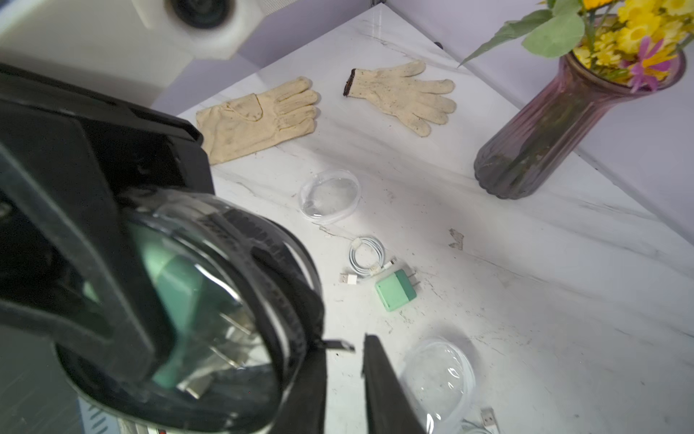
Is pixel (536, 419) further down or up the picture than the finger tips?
Down
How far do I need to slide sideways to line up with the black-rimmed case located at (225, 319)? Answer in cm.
Left: 3.6 centimetres
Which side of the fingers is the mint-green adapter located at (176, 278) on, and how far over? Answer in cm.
Left: 5.0 centimetres
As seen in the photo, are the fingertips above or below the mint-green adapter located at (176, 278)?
Below
